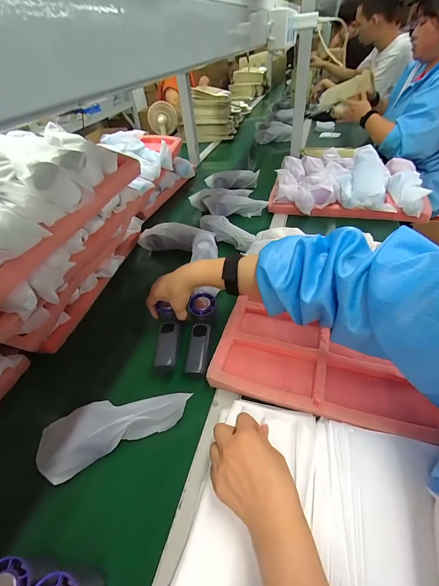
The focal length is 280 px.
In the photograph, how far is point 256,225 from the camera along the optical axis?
0.871m

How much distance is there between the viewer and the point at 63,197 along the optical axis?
0.466 m

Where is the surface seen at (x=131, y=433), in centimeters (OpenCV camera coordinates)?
(-12.7, 20.2, 39.6)

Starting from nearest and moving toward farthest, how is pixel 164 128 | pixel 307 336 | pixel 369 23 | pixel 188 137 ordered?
pixel 307 336
pixel 188 137
pixel 164 128
pixel 369 23

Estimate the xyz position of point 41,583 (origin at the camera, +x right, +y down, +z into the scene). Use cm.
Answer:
(-16.8, 27.4, 26.0)

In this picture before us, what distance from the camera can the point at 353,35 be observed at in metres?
1.868

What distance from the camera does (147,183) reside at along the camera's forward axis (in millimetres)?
854

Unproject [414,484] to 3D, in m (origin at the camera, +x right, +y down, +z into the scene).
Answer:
(0.227, 0.223, 0.321)

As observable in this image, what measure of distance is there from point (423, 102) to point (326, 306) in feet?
3.767

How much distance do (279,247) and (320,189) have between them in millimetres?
474

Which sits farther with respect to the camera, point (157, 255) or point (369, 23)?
point (369, 23)

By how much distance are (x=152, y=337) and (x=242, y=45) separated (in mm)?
689

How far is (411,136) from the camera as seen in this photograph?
39.68 inches

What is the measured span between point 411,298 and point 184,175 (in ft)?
3.208

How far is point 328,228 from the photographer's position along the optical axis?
82.2 cm

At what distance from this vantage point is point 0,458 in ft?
1.830

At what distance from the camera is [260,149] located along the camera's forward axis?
4.735ft

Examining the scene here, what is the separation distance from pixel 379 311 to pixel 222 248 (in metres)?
0.516

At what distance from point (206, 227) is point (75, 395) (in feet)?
1.770

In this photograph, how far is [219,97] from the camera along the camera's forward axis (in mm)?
1491

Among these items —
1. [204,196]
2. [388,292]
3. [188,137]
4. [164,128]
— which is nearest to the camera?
[388,292]

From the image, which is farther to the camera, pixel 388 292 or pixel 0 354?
pixel 0 354

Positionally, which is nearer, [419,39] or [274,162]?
[419,39]
